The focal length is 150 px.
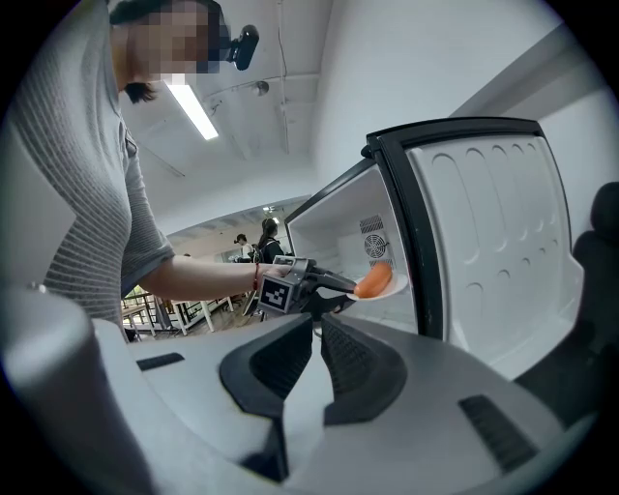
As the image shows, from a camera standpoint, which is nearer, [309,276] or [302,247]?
[309,276]

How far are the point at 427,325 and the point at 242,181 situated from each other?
129.85 inches

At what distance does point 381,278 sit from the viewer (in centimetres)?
26.9

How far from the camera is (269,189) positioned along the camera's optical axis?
279.4 cm

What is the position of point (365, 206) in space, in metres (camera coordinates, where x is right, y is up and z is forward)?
(0.164, 0.119, 0.428)

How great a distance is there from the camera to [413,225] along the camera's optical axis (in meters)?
0.152

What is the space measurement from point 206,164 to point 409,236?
3677 mm

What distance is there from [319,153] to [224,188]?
1982mm

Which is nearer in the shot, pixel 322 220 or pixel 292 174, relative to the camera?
pixel 322 220

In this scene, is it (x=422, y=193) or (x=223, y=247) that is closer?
(x=422, y=193)

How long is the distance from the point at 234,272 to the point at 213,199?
310.8 cm

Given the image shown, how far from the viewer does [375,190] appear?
315 millimetres

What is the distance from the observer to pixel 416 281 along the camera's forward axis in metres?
0.163

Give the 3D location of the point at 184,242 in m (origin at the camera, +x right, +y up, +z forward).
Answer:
(-3.750, 0.079, 3.514)

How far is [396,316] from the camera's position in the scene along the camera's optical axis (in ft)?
1.395

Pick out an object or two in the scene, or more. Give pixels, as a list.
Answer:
- plate [396,283]
- moulded inner door [484,232]

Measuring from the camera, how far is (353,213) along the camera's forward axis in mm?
484

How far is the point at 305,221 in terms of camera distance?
1.570 ft
